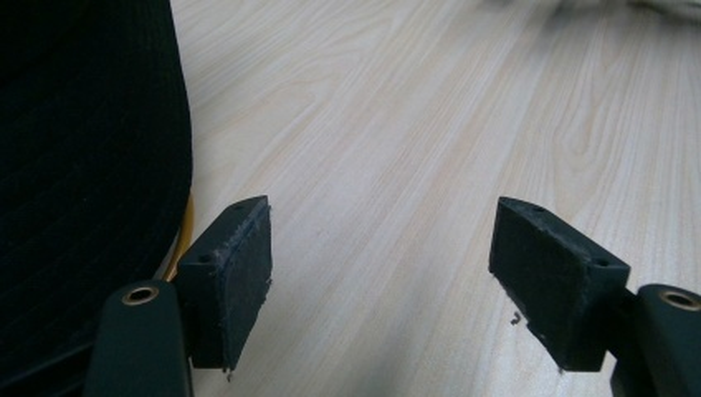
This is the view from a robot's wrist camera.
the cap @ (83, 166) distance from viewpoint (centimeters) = 10.7
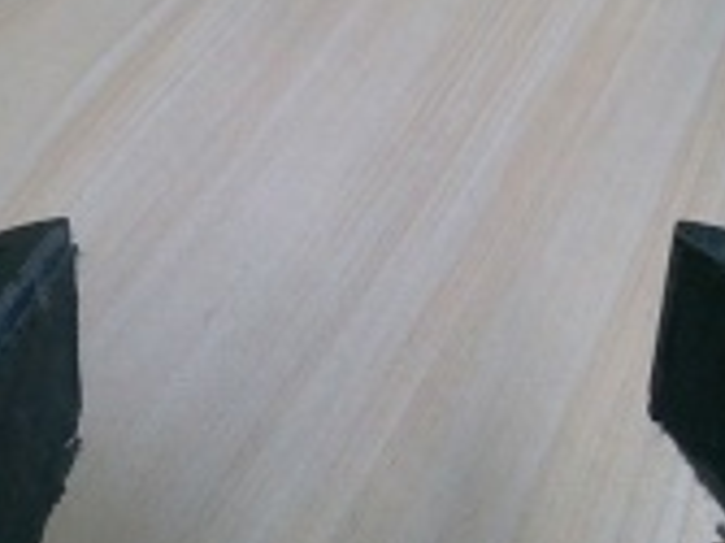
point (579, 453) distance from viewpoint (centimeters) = 16.4
